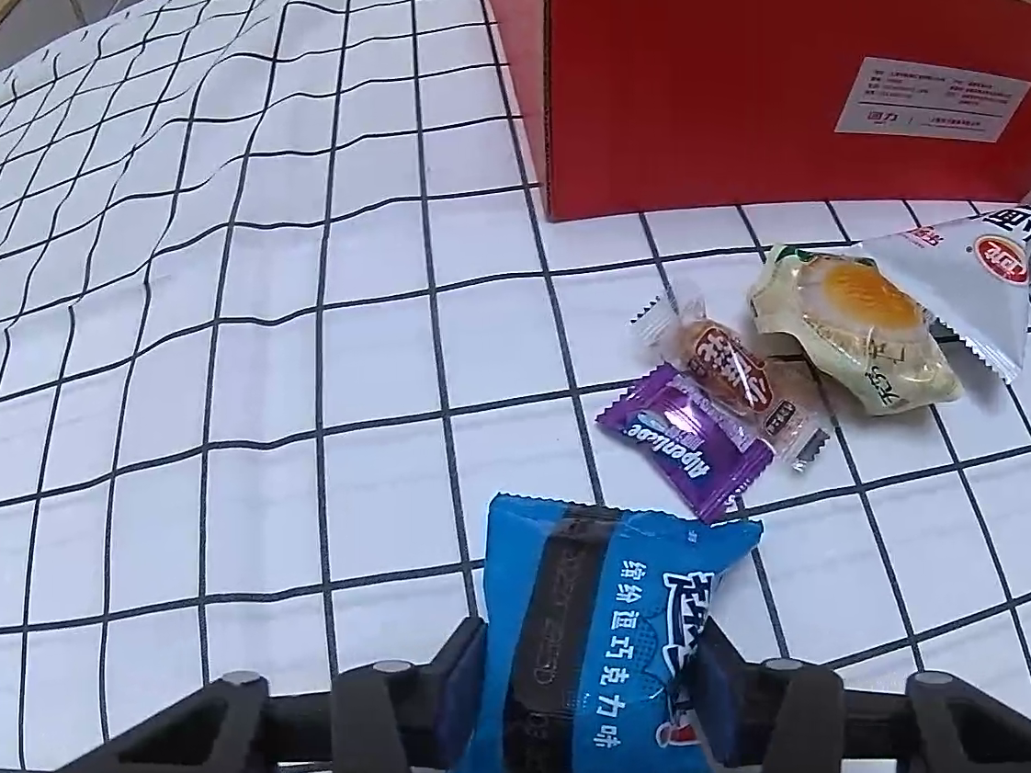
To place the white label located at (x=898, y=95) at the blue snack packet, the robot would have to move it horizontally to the left in the image.
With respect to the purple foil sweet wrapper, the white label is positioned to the right in the frame.
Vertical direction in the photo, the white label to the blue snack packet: down.
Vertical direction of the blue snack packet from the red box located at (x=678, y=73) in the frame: down
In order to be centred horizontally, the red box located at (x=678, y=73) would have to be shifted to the left.
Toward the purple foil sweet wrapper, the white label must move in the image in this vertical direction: down.
